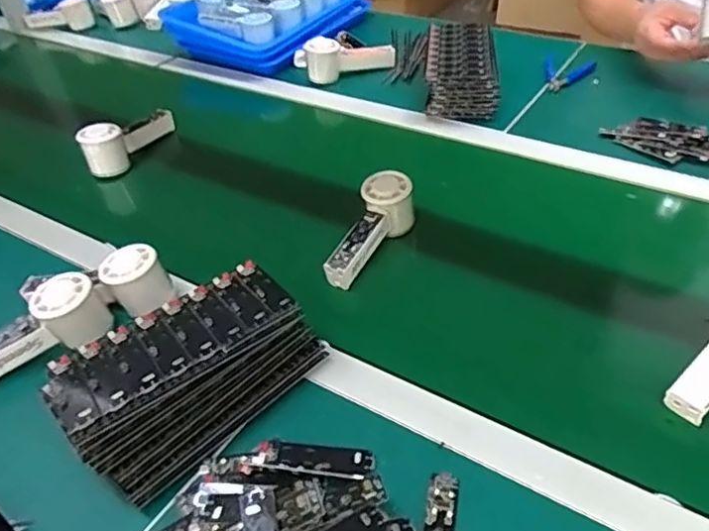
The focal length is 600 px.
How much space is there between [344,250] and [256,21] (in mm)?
644

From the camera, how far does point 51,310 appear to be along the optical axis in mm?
591

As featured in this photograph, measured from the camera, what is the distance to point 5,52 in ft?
5.50

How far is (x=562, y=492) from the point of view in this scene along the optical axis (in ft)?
1.48

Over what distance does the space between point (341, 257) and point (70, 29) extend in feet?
3.81

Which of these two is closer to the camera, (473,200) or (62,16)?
(473,200)

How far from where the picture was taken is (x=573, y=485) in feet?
1.49

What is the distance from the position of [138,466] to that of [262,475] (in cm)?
9.7

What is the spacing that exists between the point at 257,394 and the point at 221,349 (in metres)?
0.06

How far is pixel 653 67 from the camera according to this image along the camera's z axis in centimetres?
94.8

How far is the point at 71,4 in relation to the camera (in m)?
1.47

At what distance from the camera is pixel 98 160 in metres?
0.89

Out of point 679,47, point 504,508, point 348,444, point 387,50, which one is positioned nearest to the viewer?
point 504,508

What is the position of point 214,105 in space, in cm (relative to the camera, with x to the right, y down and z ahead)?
(-30.7, -35.5, 136.9)

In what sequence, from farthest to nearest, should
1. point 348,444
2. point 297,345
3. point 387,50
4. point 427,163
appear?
point 427,163
point 387,50
point 297,345
point 348,444

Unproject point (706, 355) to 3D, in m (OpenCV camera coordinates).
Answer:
(0.302, 0.077, 0.491)

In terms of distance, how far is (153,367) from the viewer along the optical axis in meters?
0.50

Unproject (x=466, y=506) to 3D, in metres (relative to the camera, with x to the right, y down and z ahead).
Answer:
(0.085, 0.183, 0.446)

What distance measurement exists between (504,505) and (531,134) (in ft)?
2.18

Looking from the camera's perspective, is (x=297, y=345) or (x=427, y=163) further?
(x=427, y=163)

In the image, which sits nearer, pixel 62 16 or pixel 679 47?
pixel 679 47

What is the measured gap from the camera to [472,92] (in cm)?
87.6

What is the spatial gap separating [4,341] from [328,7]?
0.89 meters
